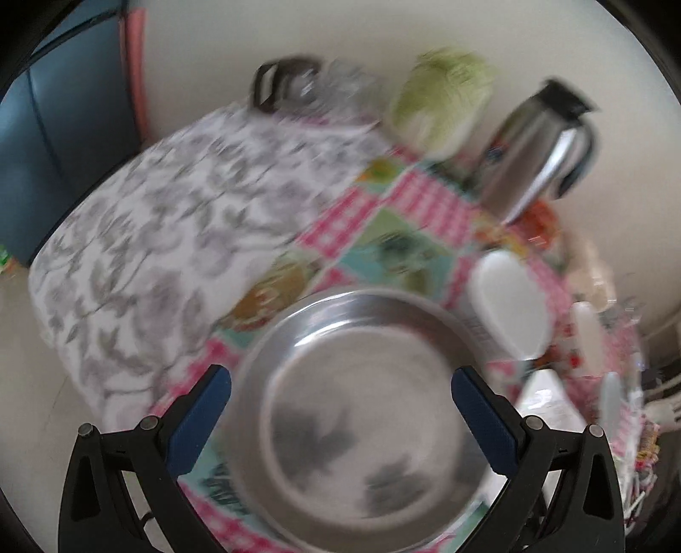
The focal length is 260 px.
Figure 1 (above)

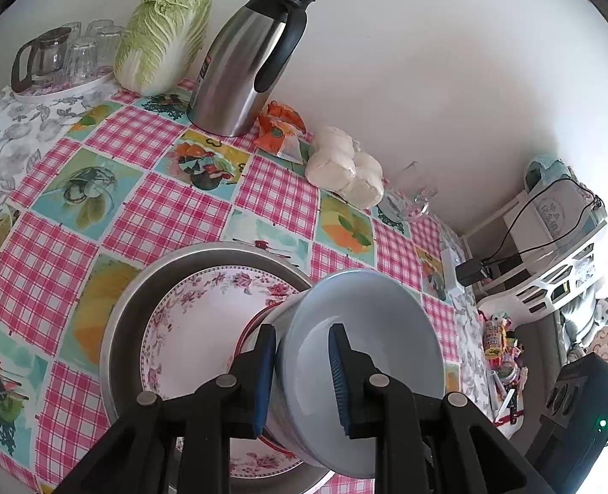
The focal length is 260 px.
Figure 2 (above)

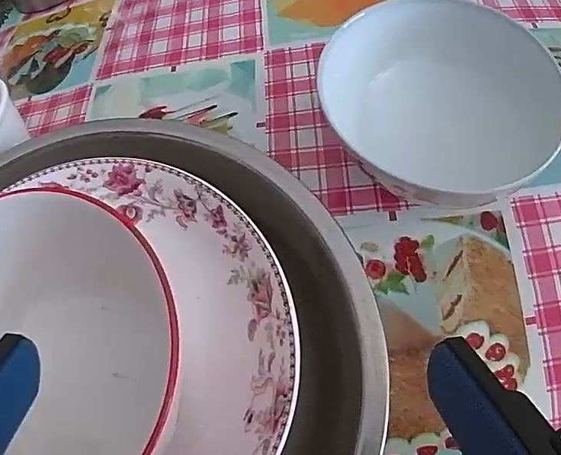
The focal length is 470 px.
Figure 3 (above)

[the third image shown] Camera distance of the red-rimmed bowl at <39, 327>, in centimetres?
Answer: 18.2
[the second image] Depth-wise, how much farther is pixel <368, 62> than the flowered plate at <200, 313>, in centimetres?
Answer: 22.7
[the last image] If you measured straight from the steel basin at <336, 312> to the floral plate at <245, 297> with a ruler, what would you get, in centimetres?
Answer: 3.9
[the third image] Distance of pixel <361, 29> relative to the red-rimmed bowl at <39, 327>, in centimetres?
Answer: 20.3
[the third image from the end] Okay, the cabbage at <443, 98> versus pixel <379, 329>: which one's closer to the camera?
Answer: pixel <379, 329>
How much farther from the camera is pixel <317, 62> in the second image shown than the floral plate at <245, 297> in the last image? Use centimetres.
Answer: 26.2
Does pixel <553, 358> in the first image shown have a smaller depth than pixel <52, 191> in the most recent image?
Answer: no
